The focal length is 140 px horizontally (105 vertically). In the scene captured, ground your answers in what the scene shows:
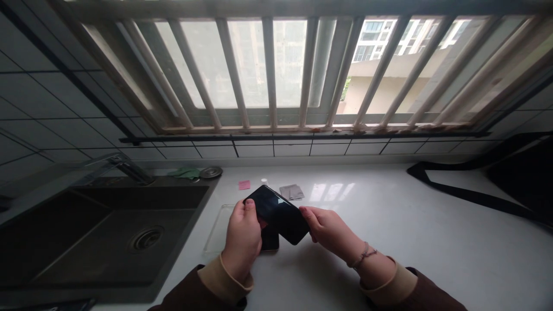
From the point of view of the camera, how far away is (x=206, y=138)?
20.22 inches

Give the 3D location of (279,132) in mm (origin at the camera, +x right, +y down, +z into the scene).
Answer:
(-3, -116, 503)

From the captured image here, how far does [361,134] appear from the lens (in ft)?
1.68

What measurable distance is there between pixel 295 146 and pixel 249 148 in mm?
188

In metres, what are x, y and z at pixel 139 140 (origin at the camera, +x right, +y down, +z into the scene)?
(-0.509, -0.077, 0.500)

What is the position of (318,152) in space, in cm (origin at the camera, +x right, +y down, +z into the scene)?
(15.6, -2.0, 57.7)

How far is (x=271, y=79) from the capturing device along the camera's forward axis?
1.258 ft

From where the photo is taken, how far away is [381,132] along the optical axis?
509 millimetres

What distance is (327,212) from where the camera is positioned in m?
0.29

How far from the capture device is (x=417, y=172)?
1.789 feet

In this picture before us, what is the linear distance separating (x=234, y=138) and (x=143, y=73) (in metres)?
0.37

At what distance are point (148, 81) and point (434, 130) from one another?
1.01m

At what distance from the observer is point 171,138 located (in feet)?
1.68

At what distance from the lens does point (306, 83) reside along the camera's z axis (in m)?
0.39

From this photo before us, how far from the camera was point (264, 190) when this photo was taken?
0.35 meters
